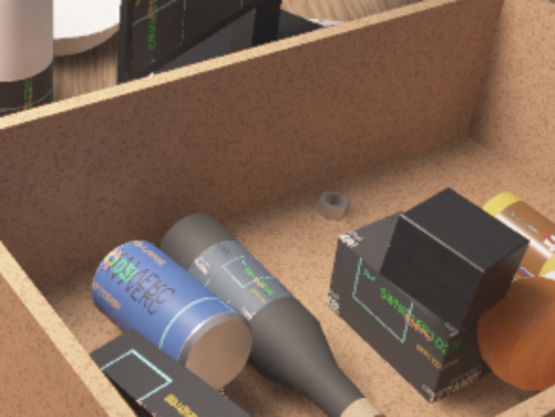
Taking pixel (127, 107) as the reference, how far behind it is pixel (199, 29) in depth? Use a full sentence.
With pixel (127, 107) set to zero depth, pixel (199, 29) sits at 212 mm.
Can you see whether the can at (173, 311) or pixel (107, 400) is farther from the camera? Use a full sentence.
Between the can at (173, 311) and pixel (107, 400), the object deeper in the scene is the can at (173, 311).
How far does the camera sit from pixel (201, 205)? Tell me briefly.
The range from the camera to pixel (201, 205) is 974 mm.
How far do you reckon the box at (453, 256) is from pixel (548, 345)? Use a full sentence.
In the real scene, the box at (453, 256) and pixel (548, 345) are separated by 98 mm, point to point.
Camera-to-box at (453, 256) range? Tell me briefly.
The box at (453, 256) is at a depth of 739 mm.
